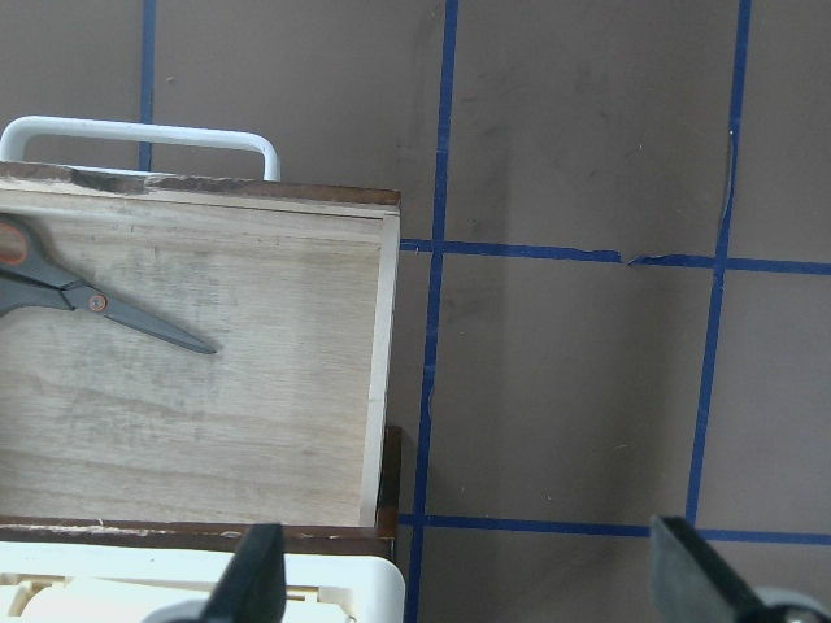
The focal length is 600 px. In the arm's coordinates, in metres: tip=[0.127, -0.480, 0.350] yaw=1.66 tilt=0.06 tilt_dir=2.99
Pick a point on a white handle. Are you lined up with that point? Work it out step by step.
White handle: pixel (21, 129)
Going straight down, the gripper lands at: (430, 364)
Offset right in the picture ~ -0.242 m
Offset up in the picture ~ 0.164 m
Picture right, in the arm's axes = (cos(yaw), sin(yaw)) = (cos(1.66), sin(1.66)) = (-0.089, 0.996)
Picture up, in the arm's axes = (-sin(yaw), cos(yaw)) = (-0.996, -0.089)
Move = offset right * picture right + offset up * picture up = -0.242 * (-0.089, 0.996) + 0.164 * (-0.996, -0.089) = (-0.142, -0.256) m
Target = tip + move = (0.127, -0.480) + (-0.142, -0.256) = (-0.015, -0.736) m
Length of the move = sqrt((-0.142)**2 + (-0.256)**2) = 0.293 m
Lined up (within 0.02 m)? 0.293 >= 0.02, so no
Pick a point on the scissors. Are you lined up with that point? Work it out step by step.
Scissors: pixel (33, 282)
Going straight down, the gripper lands at: (430, 364)
Offset right in the picture ~ -0.255 m
Offset up in the picture ~ 0.074 m
Picture right, in the arm's axes = (cos(yaw), sin(yaw)) = (cos(1.66), sin(1.66)) = (-0.089, 0.996)
Picture up, in the arm's axes = (-sin(yaw), cos(yaw)) = (-0.996, -0.089)
Move = offset right * picture right + offset up * picture up = -0.255 * (-0.089, 0.996) + 0.074 * (-0.996, -0.089) = (-0.051, -0.261) m
Target = tip + move = (0.127, -0.480) + (-0.051, -0.261) = (0.076, -0.741) m
Length of the move = sqrt((-0.051)**2 + (-0.261)**2) = 0.266 m
Lined up (within 0.02 m)? 0.266 >= 0.02, so no
